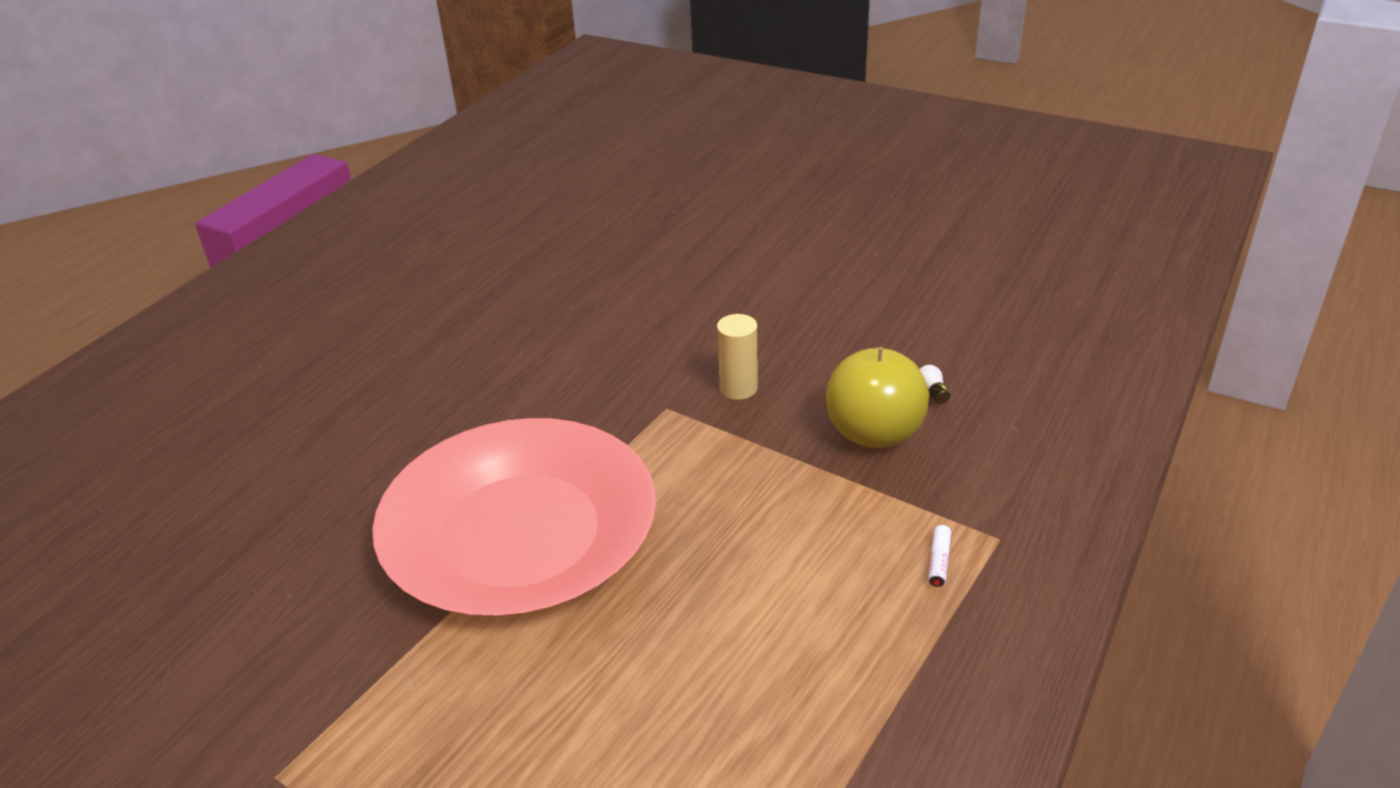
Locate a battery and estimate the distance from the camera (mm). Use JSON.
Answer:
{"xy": [939, 556], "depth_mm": 705}

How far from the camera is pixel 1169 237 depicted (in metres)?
1.01

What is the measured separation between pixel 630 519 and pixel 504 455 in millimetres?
116

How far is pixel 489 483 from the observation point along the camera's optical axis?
783 mm

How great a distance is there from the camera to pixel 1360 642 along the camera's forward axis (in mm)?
1738

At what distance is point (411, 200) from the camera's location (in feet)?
3.67

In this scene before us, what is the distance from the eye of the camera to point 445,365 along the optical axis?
901 millimetres

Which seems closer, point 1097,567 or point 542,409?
point 1097,567

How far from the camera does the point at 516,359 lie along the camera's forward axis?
0.90 metres

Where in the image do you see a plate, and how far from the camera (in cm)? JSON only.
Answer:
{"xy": [514, 516], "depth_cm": 75.7}

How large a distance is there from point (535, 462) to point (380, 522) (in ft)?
0.38

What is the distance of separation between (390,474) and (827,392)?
1.017 feet

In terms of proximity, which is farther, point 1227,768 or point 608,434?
point 1227,768

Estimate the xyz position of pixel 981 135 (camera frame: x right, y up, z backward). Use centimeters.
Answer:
(29.0, 26.6, -118.1)

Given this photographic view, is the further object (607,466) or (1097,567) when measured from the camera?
(607,466)

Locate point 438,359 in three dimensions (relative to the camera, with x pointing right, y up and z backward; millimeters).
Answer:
(-207, 27, -908)

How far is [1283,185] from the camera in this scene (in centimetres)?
193.6

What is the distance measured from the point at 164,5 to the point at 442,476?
8.448 feet

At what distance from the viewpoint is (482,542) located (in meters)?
0.74
